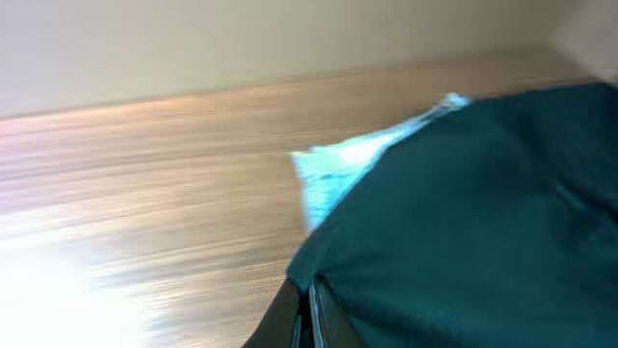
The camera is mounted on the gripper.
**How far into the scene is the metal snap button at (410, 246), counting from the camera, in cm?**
Metal snap button not visible.

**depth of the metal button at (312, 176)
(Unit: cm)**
Not in view.

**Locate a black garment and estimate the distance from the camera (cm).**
(483, 213), 29.2 cm

